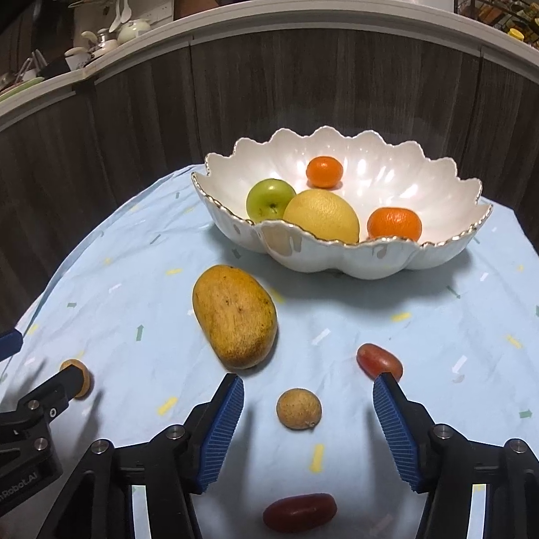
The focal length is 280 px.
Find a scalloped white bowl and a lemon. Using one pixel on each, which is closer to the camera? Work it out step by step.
Scalloped white bowl: pixel (381, 173), depth ≈ 31.4 cm
Lemon: pixel (320, 211), depth ≈ 18.9 cm
Comparison: 18.9 < 31.4
Closer: lemon
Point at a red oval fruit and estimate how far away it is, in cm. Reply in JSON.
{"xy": [295, 514], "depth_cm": 9.4}
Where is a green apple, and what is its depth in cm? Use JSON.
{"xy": [268, 199], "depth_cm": 22.2}
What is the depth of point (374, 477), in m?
0.12
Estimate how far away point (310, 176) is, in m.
0.30
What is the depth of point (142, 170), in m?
0.59
